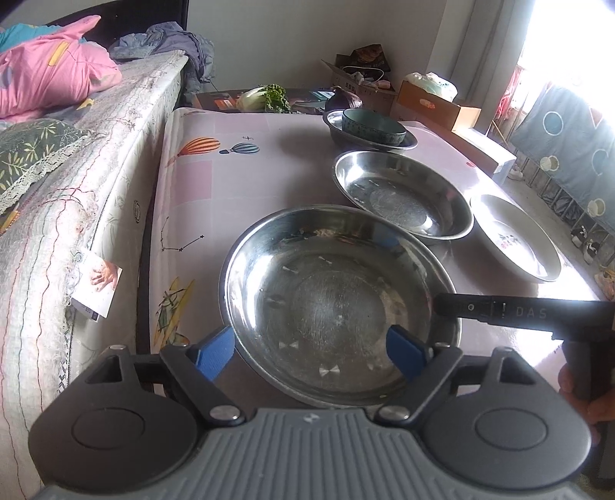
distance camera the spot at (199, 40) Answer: Roughly 1091 mm from the viewpoint.
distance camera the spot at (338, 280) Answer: Roughly 250 mm from the viewpoint.
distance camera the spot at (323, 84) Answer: Roughly 1709 mm from the viewpoint.
